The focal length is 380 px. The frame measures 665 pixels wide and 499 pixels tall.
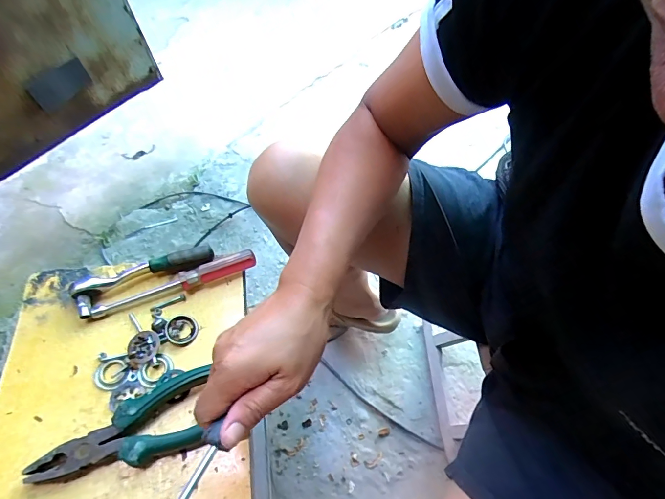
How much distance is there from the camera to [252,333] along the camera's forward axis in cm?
28.4

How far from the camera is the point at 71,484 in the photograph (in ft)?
1.074

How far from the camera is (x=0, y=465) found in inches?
12.96

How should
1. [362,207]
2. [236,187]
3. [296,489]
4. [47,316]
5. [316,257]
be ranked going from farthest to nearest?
[236,187]
[296,489]
[47,316]
[362,207]
[316,257]

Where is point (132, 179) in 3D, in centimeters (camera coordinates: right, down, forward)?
(-57.5, -20.0, 109.1)

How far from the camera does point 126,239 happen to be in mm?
966

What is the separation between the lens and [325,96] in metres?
1.335

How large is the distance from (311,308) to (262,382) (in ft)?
0.212

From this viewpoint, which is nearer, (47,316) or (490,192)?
(47,316)

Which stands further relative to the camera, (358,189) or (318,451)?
(318,451)

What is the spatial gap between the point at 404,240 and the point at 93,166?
1.075 meters

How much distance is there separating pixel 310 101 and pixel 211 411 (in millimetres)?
1206

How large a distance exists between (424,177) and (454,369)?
51.5 cm

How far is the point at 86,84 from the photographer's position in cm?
90.4

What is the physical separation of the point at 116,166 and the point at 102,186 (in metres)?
0.075

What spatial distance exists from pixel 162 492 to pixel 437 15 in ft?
1.410

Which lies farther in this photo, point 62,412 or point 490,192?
point 490,192

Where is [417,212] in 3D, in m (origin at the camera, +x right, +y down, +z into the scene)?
(0.097, -0.043, 0.432)

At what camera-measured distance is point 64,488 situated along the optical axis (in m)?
0.325

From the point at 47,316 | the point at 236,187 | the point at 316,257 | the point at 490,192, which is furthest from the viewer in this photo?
the point at 236,187

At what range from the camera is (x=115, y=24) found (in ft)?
2.899

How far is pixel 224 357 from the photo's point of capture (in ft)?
0.894

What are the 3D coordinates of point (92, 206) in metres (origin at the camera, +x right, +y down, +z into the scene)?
(-0.677, -0.122, 1.073)
